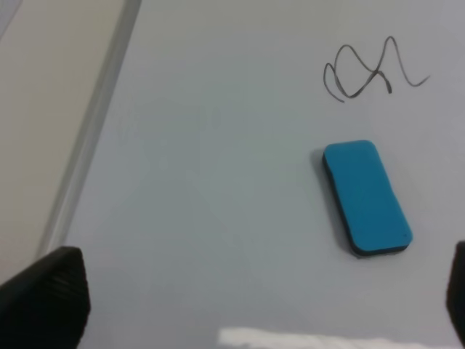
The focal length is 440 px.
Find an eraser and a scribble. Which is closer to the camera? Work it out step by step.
Eraser: pixel (367, 197), depth ~ 34.2 cm
Scribble: pixel (370, 70), depth ~ 42.4 cm
Depths: 34.2 < 42.4
Answer: eraser
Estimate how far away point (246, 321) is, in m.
0.307
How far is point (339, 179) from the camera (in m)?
0.351
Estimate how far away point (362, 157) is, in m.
0.361
